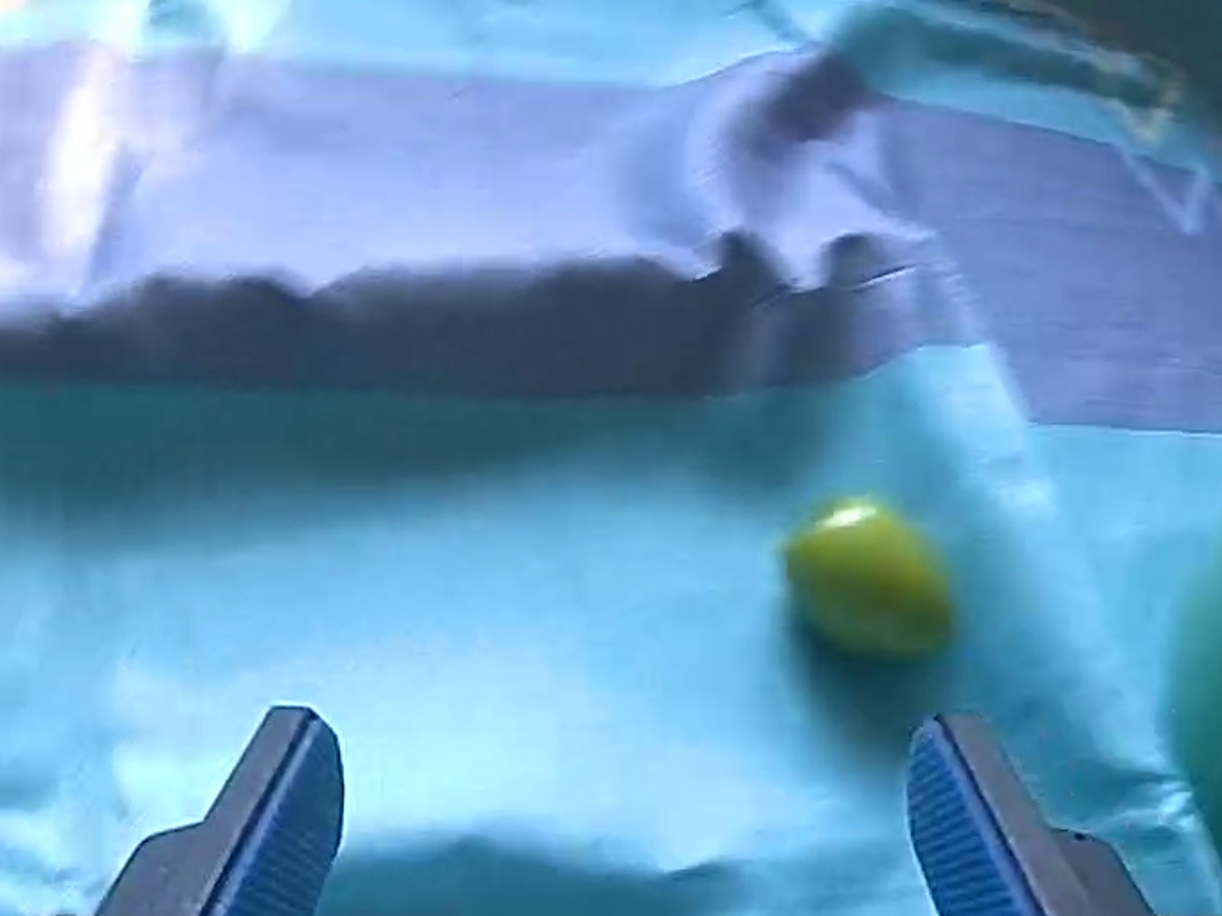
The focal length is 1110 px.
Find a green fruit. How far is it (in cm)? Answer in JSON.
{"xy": [870, 583], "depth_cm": 24.3}
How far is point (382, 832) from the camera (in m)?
0.200
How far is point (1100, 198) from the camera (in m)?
0.424
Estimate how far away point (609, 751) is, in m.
0.226
